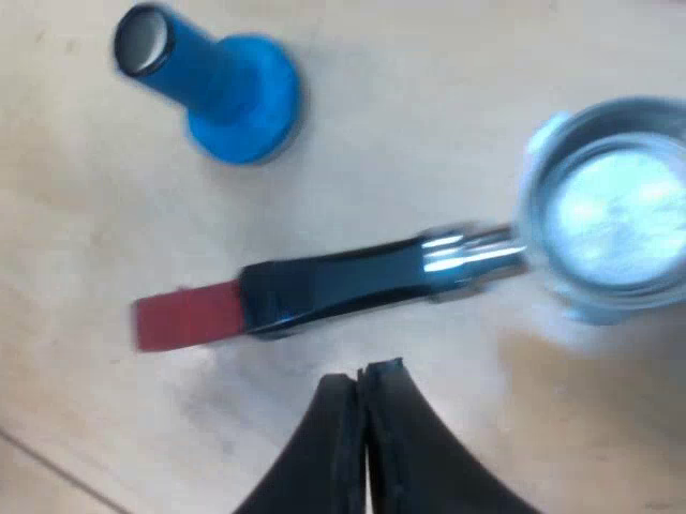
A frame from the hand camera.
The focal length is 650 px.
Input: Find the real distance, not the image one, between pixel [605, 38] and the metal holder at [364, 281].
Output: 4.4 in
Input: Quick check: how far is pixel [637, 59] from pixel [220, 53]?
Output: 5.4 in
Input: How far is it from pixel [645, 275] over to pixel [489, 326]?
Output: 2.1 in
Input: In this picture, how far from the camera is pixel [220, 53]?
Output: 8.8 in
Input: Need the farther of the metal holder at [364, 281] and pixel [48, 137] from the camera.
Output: pixel [48, 137]
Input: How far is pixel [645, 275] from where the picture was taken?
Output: 8.1 in
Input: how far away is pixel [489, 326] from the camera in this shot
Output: 9.0 in
